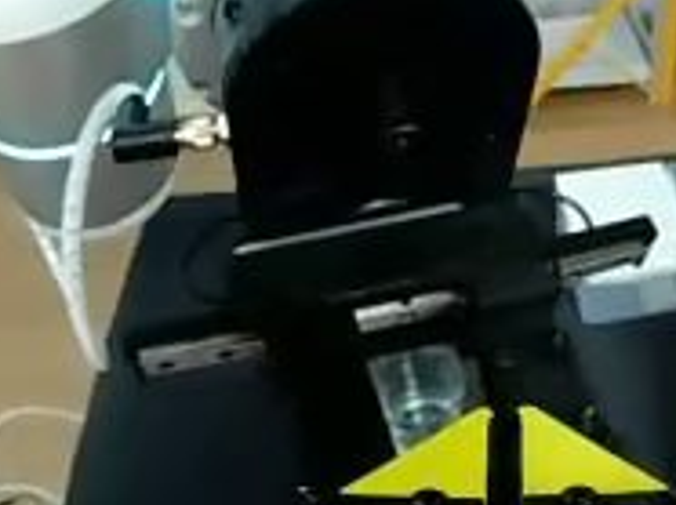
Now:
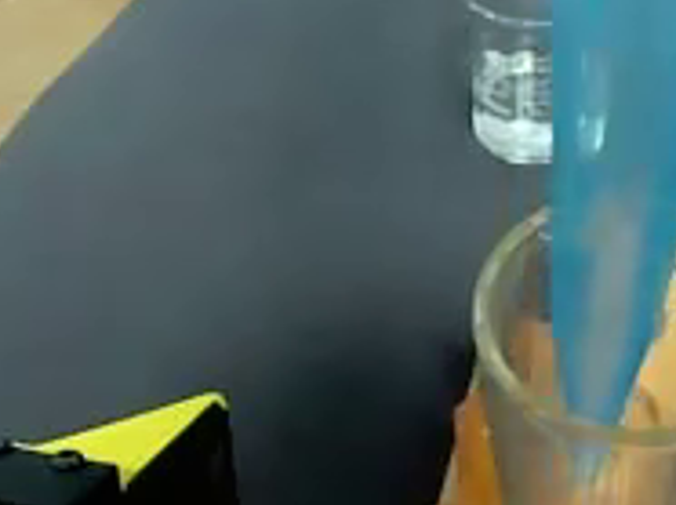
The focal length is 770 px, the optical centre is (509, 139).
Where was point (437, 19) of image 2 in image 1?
hidden
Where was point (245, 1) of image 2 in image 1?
hidden
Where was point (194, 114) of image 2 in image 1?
[203, 462]
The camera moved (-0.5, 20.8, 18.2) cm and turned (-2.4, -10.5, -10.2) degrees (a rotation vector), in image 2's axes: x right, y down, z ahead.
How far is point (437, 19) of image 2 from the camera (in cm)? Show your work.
Same point in image 1: hidden, so can't triangulate
Depth ≈ 47.2 cm
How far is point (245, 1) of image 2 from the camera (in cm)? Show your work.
Same point in image 1: hidden, so can't triangulate
Depth ≈ 49.5 cm
